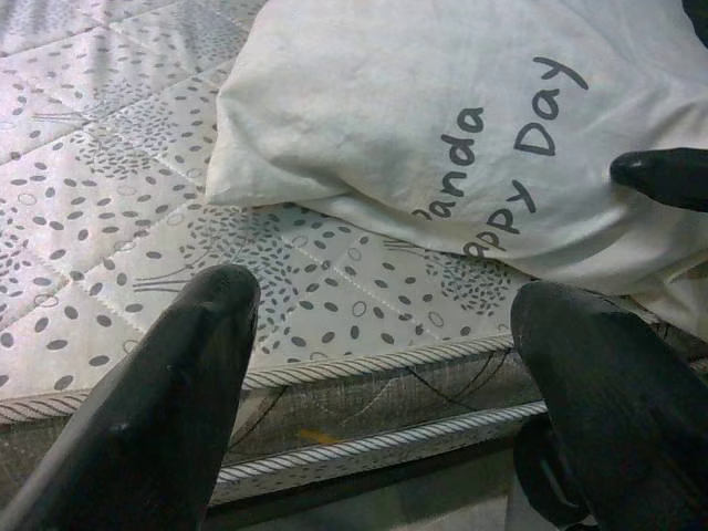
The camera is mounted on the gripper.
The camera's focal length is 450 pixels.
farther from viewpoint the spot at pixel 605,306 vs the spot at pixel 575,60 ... spot at pixel 575,60
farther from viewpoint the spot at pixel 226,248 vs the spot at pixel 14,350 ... spot at pixel 226,248
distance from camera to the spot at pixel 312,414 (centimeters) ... 26.1
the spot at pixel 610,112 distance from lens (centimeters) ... 25.4
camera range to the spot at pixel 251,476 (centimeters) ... 27.5
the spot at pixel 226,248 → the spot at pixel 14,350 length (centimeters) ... 12.0
